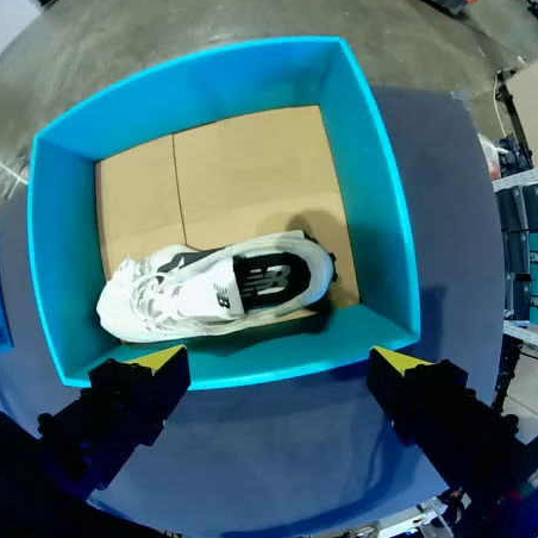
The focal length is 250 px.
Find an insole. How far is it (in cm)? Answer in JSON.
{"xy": [269, 279], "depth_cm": 27.1}
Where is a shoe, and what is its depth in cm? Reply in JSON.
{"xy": [185, 293], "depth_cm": 22.7}
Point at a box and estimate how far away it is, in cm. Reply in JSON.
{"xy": [224, 82], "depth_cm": 22.4}
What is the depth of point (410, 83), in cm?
110.5
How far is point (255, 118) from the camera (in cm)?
30.7
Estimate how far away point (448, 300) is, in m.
0.329
